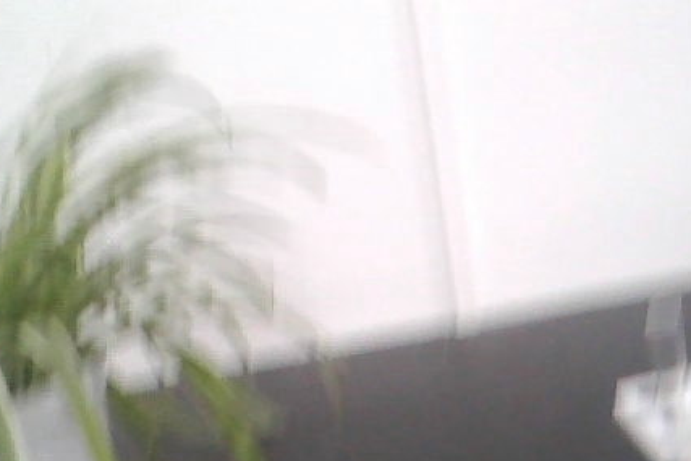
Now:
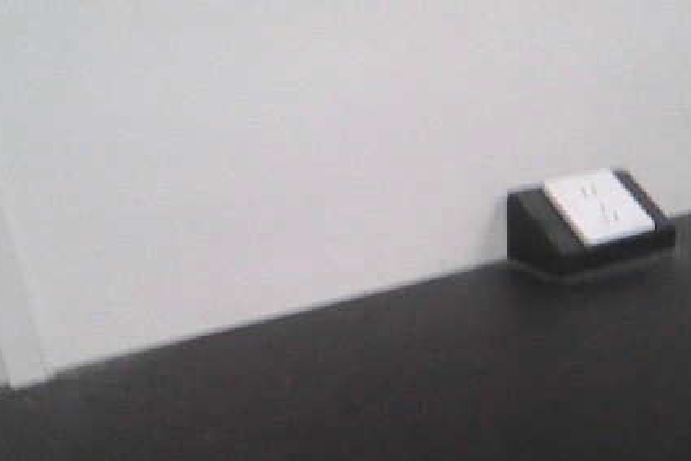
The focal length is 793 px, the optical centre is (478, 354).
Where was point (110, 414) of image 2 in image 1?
[520, 328]
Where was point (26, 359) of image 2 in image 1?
[471, 298]
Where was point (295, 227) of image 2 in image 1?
[643, 215]
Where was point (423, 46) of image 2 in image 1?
out of view
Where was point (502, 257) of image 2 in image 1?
out of view
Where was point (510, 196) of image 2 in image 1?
out of view
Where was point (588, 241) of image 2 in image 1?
out of view
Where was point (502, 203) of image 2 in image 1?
out of view
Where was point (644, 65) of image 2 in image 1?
out of view
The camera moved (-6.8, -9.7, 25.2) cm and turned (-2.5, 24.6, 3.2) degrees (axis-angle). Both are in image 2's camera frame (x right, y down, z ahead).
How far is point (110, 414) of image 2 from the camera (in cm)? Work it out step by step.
Match in image 1: (520, 328)
Lens distortion: small
With the camera's turn undone = (520, 328) rotated by (2.5, -24.6, -3.2) degrees = (162, 297)
Disparity in y = 297 - 414 = -117 px
Pixels from centre = 297 - 354 = -57 px
Depth = (focal length × move down - pixels from centre × move ahead) / disparity = (793 × (-9.7) - (-57) × 25.2) / (-117) = (-7692.1 - (-1436.4)) / (-117) = -6255.7 / (-117) = 53.5 cm
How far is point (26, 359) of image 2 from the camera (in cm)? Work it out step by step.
Match in image 1: (471, 298)
Lens distortion: small
With the camera's turn undone = (471, 298) rotated by (2.5, -24.6, -3.2) degrees = (101, 266)
Disparity in y = 266 - 359 = -93 px
Pixels from centre = 266 - 354 = -88 px
Depth = (focal length × move down - pixels from centre × move ahead) / disparity = (793 × (-9.7) - (-88) × 25.2) / (-93) = (-7692.1 - (-2217.6)) / (-93) = -5474.5 / (-93) = 58.9 cm
